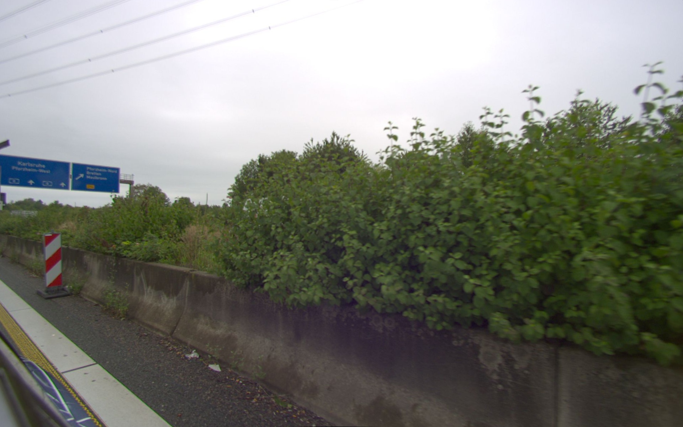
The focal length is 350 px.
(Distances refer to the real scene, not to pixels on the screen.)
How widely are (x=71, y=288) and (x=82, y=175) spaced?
61396 millimetres

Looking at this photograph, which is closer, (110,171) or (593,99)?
(593,99)

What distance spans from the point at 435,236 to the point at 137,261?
16.3 feet

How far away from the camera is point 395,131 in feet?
9.24

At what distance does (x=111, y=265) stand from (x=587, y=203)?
22.4 feet

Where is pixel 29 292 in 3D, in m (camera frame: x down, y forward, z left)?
(1.57, 7.20, 6.22)

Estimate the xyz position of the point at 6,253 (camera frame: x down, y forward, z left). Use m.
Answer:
(1.59, 13.96, 12.98)

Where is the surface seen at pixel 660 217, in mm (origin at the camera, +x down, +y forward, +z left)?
(22, 1669, -1525)

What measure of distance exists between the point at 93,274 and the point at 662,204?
8.14 metres

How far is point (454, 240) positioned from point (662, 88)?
1247 millimetres

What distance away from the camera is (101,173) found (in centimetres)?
5852

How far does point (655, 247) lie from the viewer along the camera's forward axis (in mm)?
1617

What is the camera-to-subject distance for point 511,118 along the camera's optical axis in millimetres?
2488

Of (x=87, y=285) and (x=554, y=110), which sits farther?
(x=87, y=285)

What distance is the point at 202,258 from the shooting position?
562 cm

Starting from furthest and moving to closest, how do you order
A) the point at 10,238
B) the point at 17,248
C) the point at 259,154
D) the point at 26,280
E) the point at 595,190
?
1. the point at 259,154
2. the point at 10,238
3. the point at 17,248
4. the point at 26,280
5. the point at 595,190

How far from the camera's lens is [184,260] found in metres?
5.70

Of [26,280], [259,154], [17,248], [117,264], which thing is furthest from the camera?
[259,154]

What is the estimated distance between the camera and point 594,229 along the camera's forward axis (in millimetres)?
1717

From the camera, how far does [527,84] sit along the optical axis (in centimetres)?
207

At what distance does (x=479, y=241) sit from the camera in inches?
82.5

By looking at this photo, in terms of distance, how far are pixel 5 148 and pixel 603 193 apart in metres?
37.4

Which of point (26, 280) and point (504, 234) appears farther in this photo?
point (26, 280)
